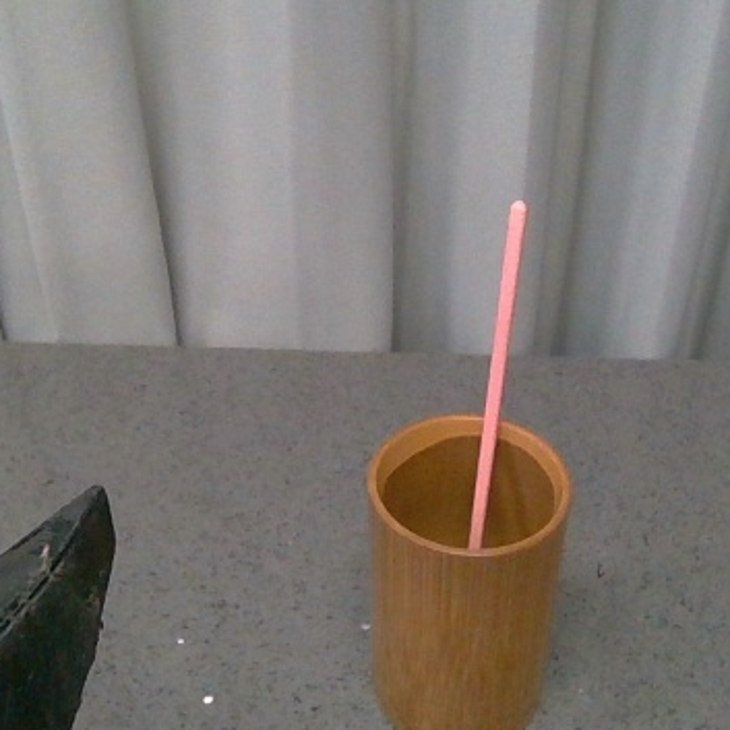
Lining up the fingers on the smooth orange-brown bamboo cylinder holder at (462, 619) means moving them 2.7 centimetres to the right and 18.5 centimetres down.
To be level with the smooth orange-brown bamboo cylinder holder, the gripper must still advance 14.0 centimetres.
